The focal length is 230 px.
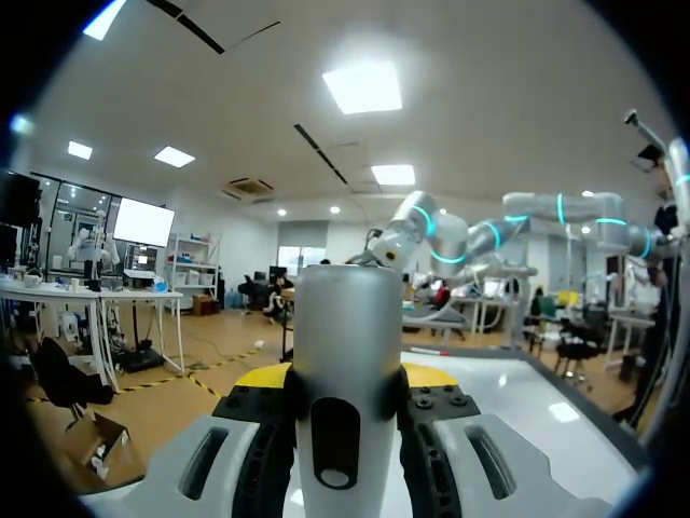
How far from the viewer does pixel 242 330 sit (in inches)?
128.13

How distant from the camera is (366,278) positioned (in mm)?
86

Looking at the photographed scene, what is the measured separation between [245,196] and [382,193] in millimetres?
2935

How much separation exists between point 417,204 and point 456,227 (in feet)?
0.40

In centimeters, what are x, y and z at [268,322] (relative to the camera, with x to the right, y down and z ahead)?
(-158.4, 107.1, 416.1)

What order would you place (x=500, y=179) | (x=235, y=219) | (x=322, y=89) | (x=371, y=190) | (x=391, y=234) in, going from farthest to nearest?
(x=235, y=219) → (x=371, y=190) → (x=500, y=179) → (x=322, y=89) → (x=391, y=234)

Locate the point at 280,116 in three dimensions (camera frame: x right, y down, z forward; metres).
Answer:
(-0.755, -1.637, 2.002)

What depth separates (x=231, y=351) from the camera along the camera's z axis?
232.6cm

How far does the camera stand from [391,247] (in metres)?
0.47

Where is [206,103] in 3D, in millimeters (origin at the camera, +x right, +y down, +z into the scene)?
(-1509, -1718, 1563)

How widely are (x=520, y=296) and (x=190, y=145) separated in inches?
175.69

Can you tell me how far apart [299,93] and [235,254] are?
4.25 metres

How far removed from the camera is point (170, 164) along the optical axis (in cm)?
267.5

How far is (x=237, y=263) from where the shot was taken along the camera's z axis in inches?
199.42

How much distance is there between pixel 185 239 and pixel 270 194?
1961 mm

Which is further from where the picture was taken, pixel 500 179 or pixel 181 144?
pixel 500 179

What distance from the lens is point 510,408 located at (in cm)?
30.7

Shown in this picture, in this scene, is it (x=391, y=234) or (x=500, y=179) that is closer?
(x=391, y=234)

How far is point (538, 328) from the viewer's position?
2.89m

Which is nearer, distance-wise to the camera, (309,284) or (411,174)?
(309,284)

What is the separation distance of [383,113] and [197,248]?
4.36 m

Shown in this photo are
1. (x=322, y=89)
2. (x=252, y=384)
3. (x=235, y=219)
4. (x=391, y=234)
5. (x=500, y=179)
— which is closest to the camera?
(x=252, y=384)

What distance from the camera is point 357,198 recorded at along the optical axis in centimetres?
429.7
